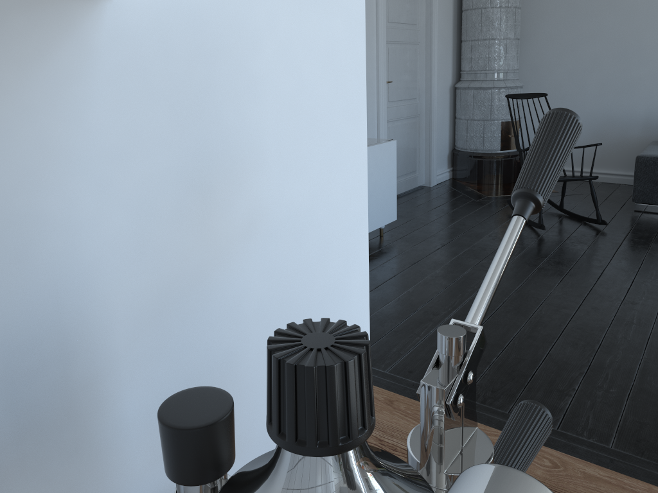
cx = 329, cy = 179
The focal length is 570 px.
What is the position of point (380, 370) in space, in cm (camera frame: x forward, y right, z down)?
(242, 22, 82)

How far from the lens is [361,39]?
0.64 m

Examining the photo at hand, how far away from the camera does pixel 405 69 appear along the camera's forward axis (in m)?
5.46

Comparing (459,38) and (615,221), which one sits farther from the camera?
(459,38)

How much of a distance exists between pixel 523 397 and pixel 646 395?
0.47 meters

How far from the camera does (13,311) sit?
0.35 meters

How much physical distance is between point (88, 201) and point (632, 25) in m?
6.26

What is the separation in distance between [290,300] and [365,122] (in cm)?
22

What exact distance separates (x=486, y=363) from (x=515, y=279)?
3.44ft

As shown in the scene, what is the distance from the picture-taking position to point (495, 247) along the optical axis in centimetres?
398

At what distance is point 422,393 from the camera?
247 millimetres

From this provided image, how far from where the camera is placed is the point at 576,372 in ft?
7.73

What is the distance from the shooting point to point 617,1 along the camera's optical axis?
18.4ft

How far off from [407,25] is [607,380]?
3.89m

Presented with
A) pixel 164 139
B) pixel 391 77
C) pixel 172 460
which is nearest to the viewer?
pixel 172 460

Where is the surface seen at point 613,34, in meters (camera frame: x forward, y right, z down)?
(5.68, 2.86, -1.46)

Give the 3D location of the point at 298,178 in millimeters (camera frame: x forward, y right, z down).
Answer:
(568, -31, 0)

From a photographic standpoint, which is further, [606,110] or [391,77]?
[606,110]

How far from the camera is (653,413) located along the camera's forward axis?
2069mm

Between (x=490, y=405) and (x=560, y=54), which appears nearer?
(x=490, y=405)

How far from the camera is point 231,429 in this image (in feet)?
0.67

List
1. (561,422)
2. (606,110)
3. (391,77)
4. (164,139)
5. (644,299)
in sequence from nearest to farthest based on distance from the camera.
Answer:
(164,139)
(561,422)
(644,299)
(391,77)
(606,110)

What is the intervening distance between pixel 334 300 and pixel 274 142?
0.69ft
